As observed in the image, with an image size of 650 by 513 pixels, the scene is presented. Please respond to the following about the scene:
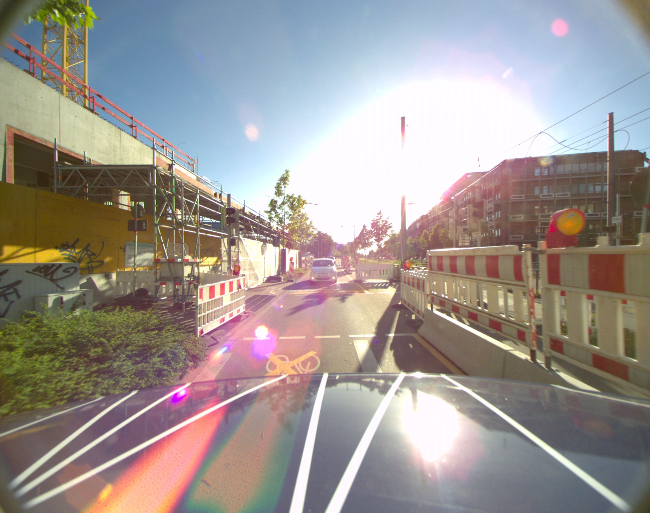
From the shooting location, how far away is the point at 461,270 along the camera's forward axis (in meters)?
3.26

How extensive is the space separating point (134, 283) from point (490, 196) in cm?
6457

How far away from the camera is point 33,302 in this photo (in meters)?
3.41

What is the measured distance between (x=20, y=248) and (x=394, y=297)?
1024 cm

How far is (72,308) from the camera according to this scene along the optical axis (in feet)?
12.1

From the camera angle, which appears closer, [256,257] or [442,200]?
[256,257]

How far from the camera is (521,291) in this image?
2079 millimetres

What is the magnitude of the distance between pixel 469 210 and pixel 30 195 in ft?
36.5

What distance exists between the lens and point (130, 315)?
6.22m

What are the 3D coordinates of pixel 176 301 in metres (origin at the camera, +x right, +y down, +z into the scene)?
(-4.31, 1.23, 6.57)

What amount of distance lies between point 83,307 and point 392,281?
12.2m

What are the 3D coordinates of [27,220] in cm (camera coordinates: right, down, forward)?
(-661, -85, 505)

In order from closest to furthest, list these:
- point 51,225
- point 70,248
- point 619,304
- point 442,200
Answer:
point 619,304 < point 51,225 < point 70,248 < point 442,200

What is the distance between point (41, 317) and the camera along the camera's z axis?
130 inches

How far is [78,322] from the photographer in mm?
3678

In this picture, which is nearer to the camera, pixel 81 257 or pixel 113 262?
pixel 81 257

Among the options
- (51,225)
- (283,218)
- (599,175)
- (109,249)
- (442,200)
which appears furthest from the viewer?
(442,200)

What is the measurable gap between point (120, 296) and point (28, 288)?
4454 millimetres

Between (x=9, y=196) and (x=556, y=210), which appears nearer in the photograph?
(x=9, y=196)

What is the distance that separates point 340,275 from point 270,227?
22.7 feet

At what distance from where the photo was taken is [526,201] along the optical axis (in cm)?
4614

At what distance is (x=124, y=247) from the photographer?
749 cm

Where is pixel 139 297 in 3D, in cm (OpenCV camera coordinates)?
(-550, 114, 670)
